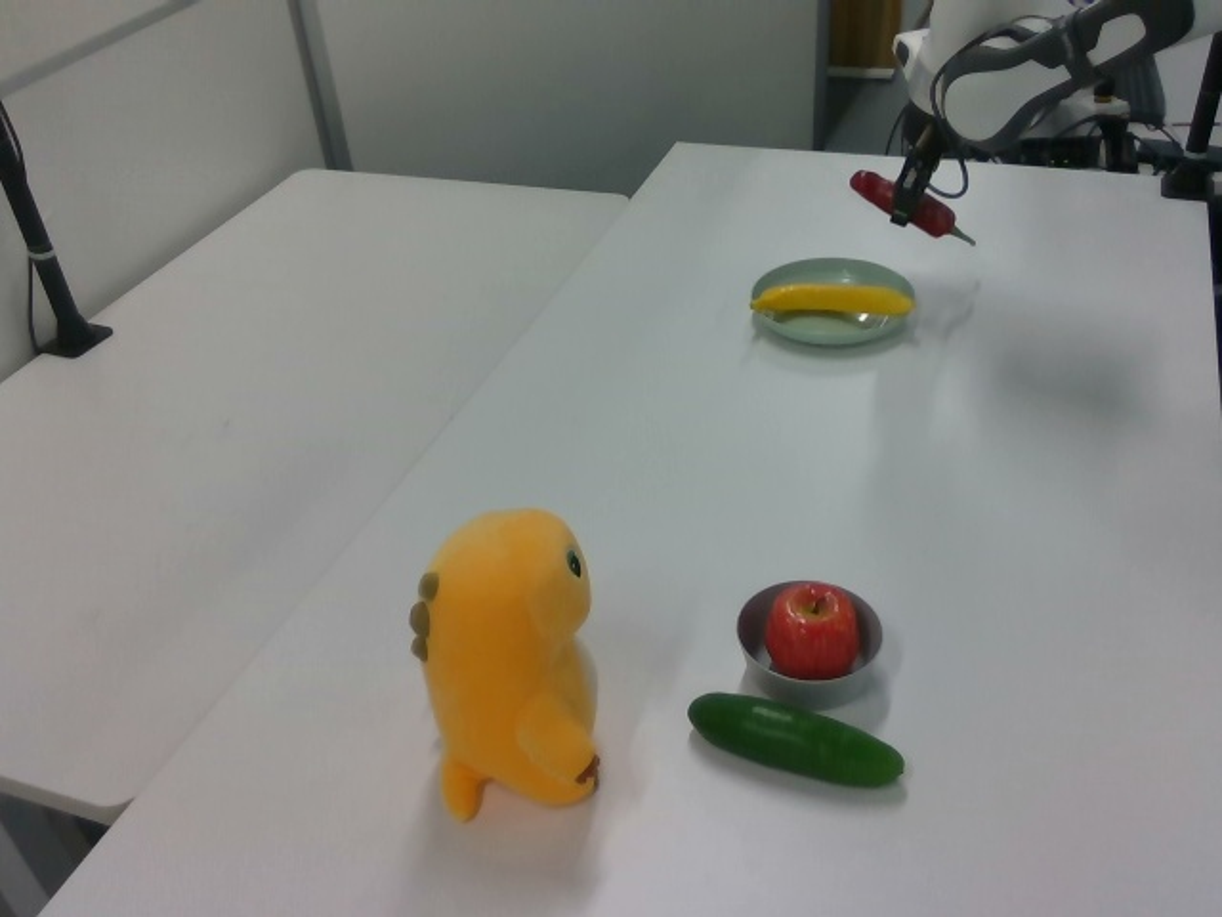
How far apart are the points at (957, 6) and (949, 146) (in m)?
0.181
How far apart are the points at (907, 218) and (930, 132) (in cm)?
14.5
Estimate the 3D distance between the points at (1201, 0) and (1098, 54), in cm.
8.9
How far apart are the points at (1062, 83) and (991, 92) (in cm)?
6.7
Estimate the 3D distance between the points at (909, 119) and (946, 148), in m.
0.053
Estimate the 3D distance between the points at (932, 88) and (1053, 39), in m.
0.216
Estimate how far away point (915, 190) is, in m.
1.345
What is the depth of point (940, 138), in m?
1.312
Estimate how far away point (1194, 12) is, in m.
0.976
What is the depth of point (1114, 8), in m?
1.003
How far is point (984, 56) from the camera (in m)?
1.113
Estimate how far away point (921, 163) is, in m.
1.348
